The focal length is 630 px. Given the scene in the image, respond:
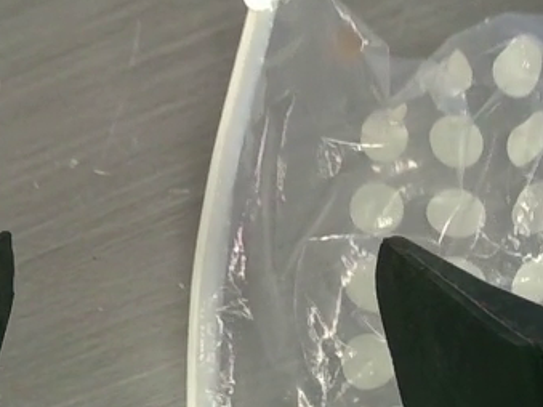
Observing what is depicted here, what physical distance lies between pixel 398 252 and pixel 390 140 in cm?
22.6

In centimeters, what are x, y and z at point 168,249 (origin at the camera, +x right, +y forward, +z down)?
(-5.8, 35.3, 2.6)

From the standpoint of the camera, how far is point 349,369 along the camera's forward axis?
1.121 feet

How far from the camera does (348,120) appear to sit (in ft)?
1.184

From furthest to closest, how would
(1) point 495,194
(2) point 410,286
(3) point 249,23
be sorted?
(1) point 495,194
(3) point 249,23
(2) point 410,286

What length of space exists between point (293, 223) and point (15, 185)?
0.542ft

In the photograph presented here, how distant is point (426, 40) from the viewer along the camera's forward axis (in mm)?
369

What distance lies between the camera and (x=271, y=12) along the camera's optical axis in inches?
11.64

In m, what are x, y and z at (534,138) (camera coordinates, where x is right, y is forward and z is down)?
(0.139, 0.350, -0.035)

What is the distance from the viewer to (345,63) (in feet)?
1.200

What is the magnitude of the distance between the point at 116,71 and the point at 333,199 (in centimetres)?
15.0

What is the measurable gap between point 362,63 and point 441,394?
0.275 metres

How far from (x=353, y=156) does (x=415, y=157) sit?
34mm

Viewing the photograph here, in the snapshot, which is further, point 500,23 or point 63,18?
point 63,18

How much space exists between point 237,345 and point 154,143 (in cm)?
13.0

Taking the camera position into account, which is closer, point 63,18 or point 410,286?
point 410,286

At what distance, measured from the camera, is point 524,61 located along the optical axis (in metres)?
0.320

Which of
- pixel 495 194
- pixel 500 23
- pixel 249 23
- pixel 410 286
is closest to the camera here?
pixel 410 286

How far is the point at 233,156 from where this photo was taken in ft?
0.965

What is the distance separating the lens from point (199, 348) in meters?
0.287

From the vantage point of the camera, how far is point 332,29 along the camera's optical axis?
0.368 meters

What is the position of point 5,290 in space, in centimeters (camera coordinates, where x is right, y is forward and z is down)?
(-6.2, 14.1, 2.0)

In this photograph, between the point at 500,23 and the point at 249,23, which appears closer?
the point at 249,23
